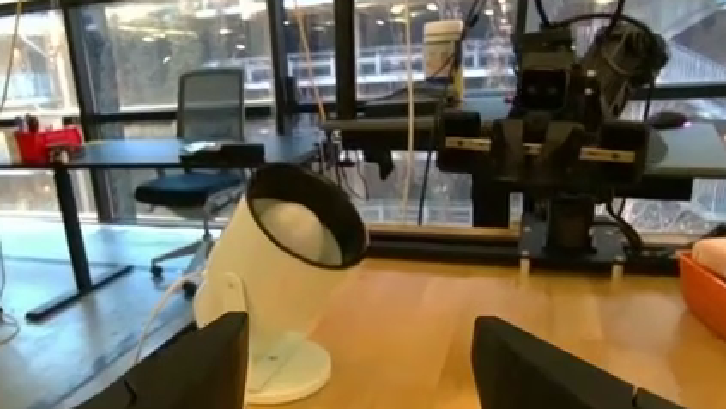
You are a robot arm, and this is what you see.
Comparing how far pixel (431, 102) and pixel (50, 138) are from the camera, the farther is pixel (50, 138).
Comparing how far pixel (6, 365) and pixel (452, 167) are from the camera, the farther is pixel (6, 365).
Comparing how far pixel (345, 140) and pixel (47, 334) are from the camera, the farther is pixel (47, 334).
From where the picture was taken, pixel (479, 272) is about 0.74 metres away.
